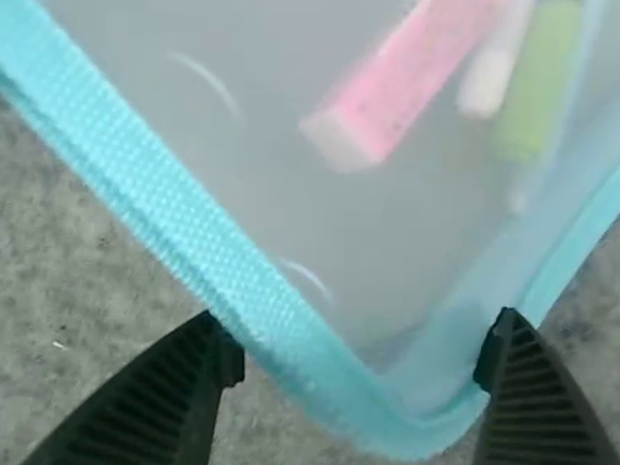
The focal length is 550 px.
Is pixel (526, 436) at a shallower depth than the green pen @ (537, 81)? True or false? true
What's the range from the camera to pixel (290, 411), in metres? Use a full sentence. The z-distance from the camera to pixel (290, 411) is 0.167 metres.
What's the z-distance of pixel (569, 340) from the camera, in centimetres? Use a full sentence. The camera sees pixel (569, 340) at a depth of 17.9 centimetres.
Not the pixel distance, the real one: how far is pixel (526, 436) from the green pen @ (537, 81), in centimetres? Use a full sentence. The distance separating pixel (526, 436) and the green pen @ (537, 81) is roughly 11.8 centimetres.
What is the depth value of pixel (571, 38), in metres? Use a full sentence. Pixel (571, 38) is at a depth of 0.169 metres.
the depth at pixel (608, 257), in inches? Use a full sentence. Seen from the camera, pixel (608, 257) lies at a depth of 7.0 inches.
